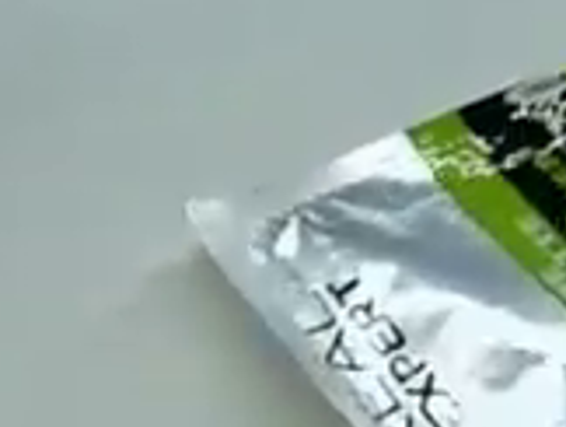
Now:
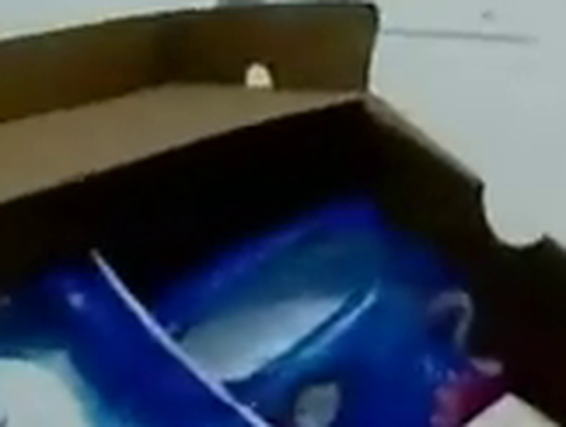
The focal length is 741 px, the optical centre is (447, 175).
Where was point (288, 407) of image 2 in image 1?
out of view
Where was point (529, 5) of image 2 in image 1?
out of view
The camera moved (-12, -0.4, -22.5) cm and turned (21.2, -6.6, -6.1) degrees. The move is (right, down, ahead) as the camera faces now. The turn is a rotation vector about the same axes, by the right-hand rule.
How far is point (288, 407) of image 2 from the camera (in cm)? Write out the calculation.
In image 1: out of view, so can't triangulate
Estimated depth: about 20.1 cm
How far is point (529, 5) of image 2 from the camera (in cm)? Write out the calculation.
In image 1: out of view, so can't triangulate
Estimated depth: about 67.5 cm
